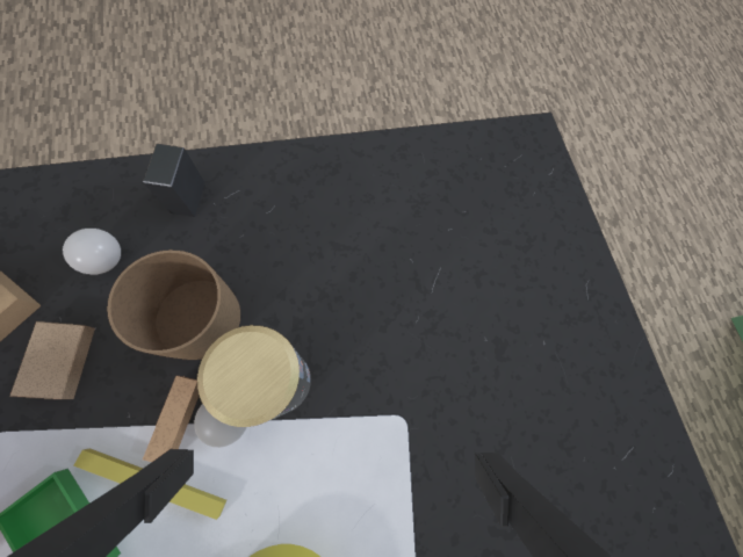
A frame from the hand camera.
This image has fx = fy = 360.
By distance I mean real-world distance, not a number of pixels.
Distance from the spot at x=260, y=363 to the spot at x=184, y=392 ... 14.2 centimetres
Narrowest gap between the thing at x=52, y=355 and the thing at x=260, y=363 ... 13.7 centimetres
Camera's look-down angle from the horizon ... 71 degrees
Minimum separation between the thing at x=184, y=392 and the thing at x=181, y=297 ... 1.4 centimetres
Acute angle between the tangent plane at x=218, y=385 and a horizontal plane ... 0 degrees
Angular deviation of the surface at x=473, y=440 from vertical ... 90 degrees
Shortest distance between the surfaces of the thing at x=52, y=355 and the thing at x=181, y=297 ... 4.8 centimetres
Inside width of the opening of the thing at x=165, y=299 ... 7.3 centimetres
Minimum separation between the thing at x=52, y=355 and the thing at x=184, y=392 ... 7.7 centimetres
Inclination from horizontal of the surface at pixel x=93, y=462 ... 1 degree
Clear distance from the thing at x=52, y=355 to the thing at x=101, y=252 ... 4.4 centimetres
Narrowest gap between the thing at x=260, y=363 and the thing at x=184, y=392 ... 3.8 centimetres
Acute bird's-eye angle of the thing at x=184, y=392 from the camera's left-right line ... 76 degrees
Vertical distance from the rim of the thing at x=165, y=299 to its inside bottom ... 6.7 centimetres
